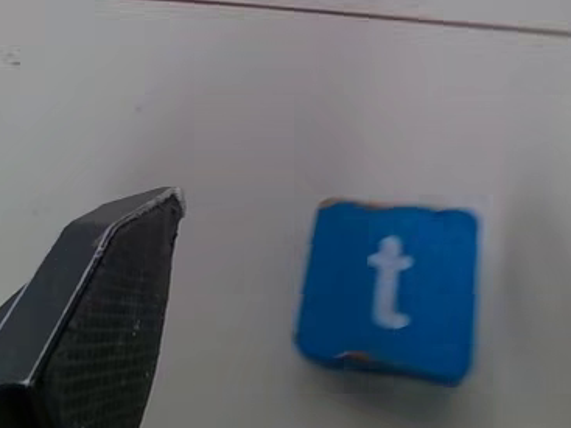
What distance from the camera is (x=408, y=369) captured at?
96mm

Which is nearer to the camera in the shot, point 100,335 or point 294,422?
point 100,335

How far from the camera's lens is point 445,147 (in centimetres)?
12.2

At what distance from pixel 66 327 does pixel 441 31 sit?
0.357 feet

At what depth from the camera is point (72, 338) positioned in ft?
0.213

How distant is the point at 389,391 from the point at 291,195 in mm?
39

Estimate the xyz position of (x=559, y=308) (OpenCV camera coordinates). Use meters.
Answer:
(0.046, 0.016, 0.104)

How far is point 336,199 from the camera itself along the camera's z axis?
0.370ft

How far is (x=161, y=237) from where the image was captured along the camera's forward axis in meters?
0.091

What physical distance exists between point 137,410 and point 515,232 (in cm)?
7.2

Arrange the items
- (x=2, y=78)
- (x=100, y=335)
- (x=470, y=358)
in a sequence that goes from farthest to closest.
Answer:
(x=2, y=78) → (x=470, y=358) → (x=100, y=335)

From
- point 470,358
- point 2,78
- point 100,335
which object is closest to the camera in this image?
point 100,335

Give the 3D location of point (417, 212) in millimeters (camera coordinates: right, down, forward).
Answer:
(23, 0, 108)

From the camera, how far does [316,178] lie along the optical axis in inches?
4.72

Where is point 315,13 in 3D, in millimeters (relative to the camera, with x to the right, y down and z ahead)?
(7, -48, 143)

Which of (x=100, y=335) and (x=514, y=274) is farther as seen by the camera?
(x=514, y=274)

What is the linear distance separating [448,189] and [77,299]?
0.246 ft

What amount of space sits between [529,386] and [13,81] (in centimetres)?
12.0

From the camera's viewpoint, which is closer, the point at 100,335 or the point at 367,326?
the point at 100,335

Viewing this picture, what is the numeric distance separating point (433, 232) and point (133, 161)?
0.060 meters

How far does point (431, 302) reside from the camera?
100 millimetres

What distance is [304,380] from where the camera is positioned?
0.103 meters

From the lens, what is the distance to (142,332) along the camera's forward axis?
8.1 centimetres
